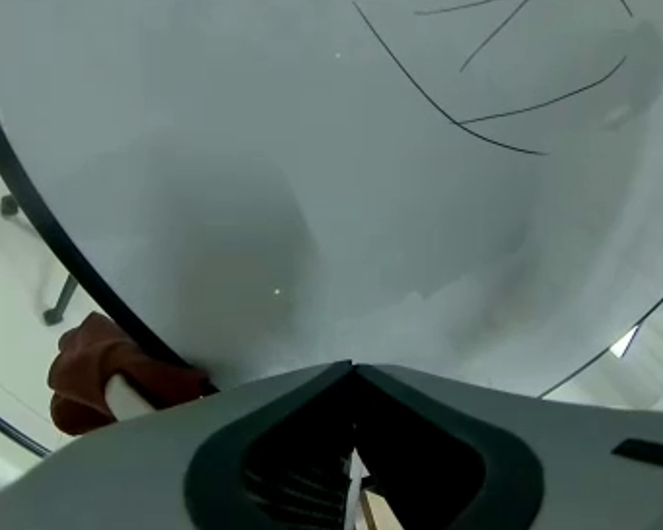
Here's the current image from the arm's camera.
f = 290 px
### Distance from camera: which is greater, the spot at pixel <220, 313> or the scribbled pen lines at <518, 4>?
I think the spot at pixel <220, 313>.

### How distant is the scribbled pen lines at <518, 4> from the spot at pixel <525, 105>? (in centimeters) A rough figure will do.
Around 6 centimeters, point to point.

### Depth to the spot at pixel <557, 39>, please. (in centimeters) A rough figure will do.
Somewhere near 12 centimeters.

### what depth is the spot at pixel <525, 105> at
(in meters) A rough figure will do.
Roughly 0.15 meters.

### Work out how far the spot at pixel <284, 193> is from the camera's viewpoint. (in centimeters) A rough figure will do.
Estimated at 16 centimeters.

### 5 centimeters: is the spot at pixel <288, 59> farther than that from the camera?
Yes.

